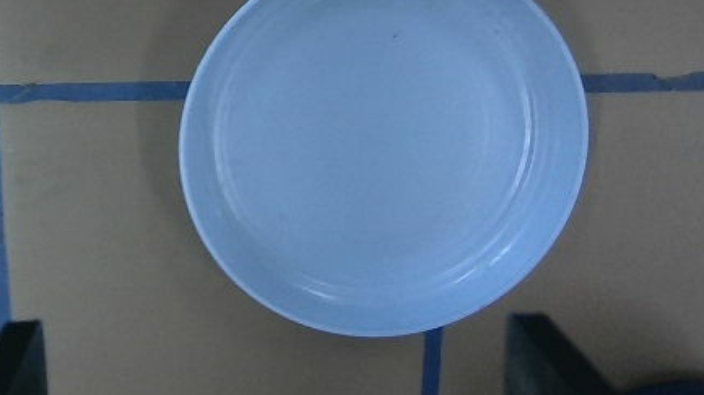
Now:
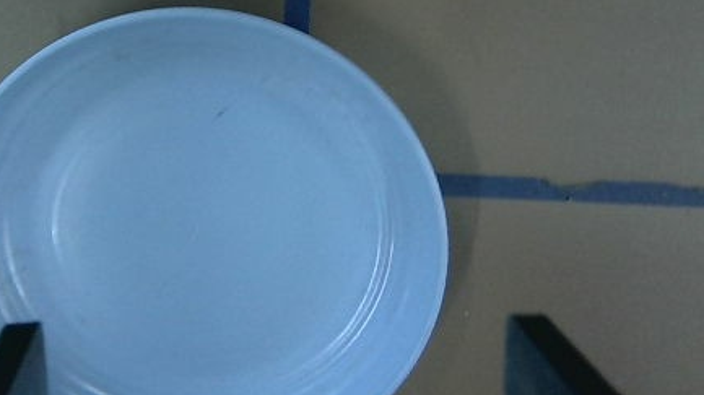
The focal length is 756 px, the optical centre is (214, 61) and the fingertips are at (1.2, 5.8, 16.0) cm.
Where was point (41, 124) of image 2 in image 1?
[253, 54]
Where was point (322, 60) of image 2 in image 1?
out of view
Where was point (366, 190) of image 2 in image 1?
[516, 91]
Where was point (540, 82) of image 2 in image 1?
out of view
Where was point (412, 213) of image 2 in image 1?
[556, 107]
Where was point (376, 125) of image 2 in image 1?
[525, 36]
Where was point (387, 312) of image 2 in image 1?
[534, 191]
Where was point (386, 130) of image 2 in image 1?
[535, 39]
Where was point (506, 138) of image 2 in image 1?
[621, 42]
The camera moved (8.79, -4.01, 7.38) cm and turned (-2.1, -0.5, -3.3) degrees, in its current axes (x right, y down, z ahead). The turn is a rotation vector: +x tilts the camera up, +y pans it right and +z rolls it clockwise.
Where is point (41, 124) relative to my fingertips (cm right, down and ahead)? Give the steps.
Match in image 1: (253, 54)
Lens distortion: small
Without the rotation = (253, 54) rotated by (2.1, 0.5, 3.3) degrees = (261, 29)
Parallax in x = 261 - 41 = 220 px
Pixels from centre = 261 - 214 = 47 px
Depth = (focal length * move right - pixels from centre * move ahead) / parallax = (756 * 8.79 - 47 * 7.38) / 220 = (6645.24 - 346.86) / 220 = 6298.38 / 220 = 28.6 cm
Right of the camera = (x - centre x) * depth / focal length = (41 - 214) * 28.6 / 756 = -6.5 cm
Down from the camera = (y - centre y) * depth / focal length = (124 - 61) * 28.6 / 756 = 2.4 cm
From the fingertips = (right, down, depth) - fingertips = (-6.5, 2.4, 28.6) - (1.2, 5.8, 16.0) = (-7.7, -3.4, 12.6) cm
Would the fingertips close on that exact spot? no
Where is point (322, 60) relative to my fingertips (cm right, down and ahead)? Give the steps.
Match in image 1: out of view, so can't triangulate
Depth: about 26.0 cm
Right of the camera = (x - centre x) * depth / focal length = (322 - 214) * 26.0 / 756 = 3.7 cm
Down from the camera = (y - centre y) * depth / focal length = (60 - 61) * 26.0 / 756 = 0.0 cm
From the fingertips = (right, down, depth) - fingertips = (3.7, 0.0, 26.0) - (1.2, 5.8, 16.0) = (2.5, -5.8, 10.0) cm
Would the fingertips close on that exact spot? no
